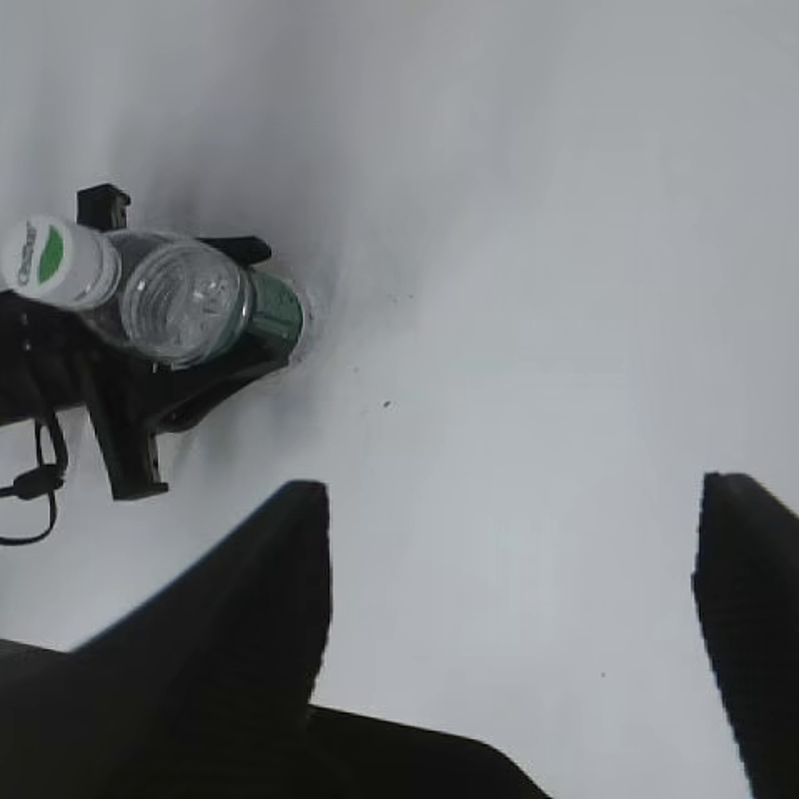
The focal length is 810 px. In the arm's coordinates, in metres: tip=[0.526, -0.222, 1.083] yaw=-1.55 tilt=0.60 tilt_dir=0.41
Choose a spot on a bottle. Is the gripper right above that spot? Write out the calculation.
Bottle: at (197, 303)
Where the gripper would land: (653, 487)
Gap right in the image ≈ -0.190 m
Gap up in the image ≈ 0.084 m
Image right, in the arm's axes = (cos(yaw), sin(yaw)) = (cos(-1.55), sin(-1.55)) = (0.021, -1.000)
Image up, in the arm's axes = (-sin(yaw), cos(yaw)) = (1.000, 0.021)
Move = gap right × image right + gap up × image up = -0.190 × (0.021, -1.000) + 0.084 × (1.000, 0.021) = (0.080, 0.192) m
Target = tip + move = (0.526, -0.222) + (0.080, 0.192) = (0.606, -0.030) m
Length of the move = √(0.080² + 0.192²) = 0.208 m
Lined up (within 0.02 m)? 0.208 ≥ 0.02, so no
